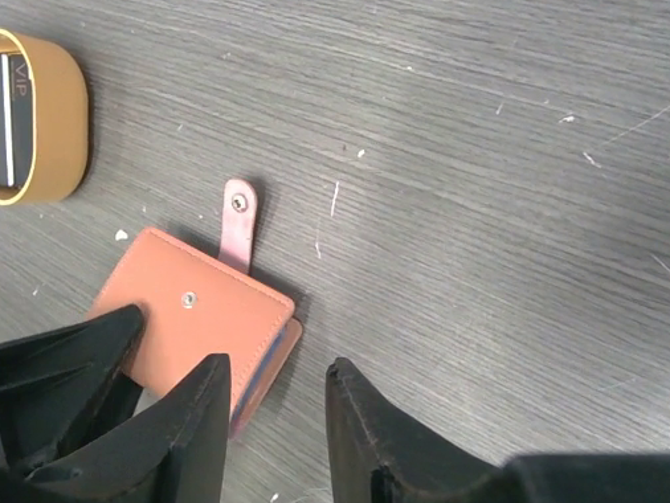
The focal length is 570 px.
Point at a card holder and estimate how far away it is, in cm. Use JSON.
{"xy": [216, 313], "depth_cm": 29.5}
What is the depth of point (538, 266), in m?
0.229
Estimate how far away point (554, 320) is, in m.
0.229
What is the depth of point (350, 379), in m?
0.124
